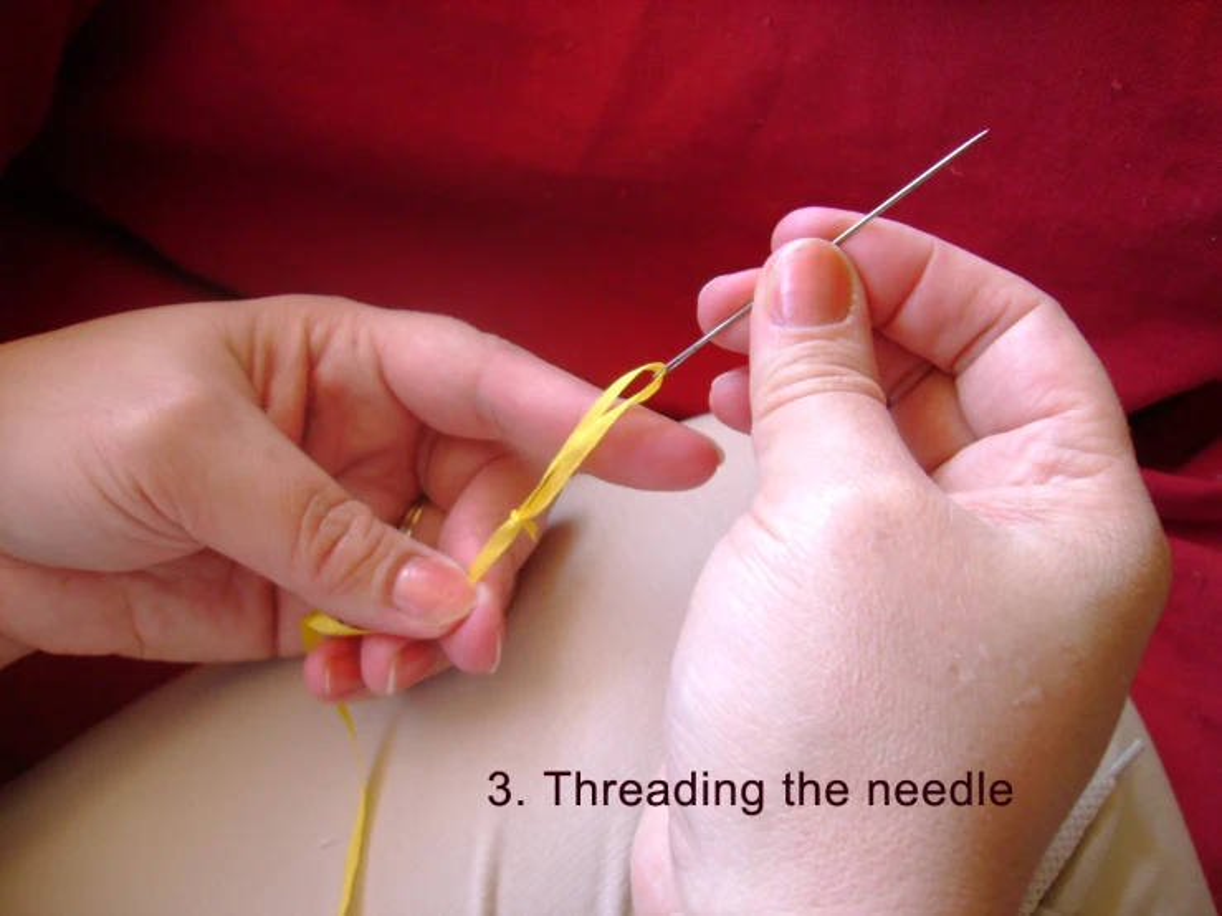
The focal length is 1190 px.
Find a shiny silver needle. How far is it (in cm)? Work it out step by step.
Location: (835, 240)
Endpoints: (653, 376), (988, 131)
Apparent size = sqrt((988 - 653)^2 + (376 - 131)^2) = 415 px
Real size: about 6.8 cm
Depth = focal length * real size / apparent size = 1190 * 6.8 / 415 = 19.5 cm
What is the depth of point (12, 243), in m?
0.259
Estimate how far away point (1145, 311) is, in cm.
24.2
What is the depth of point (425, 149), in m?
0.248
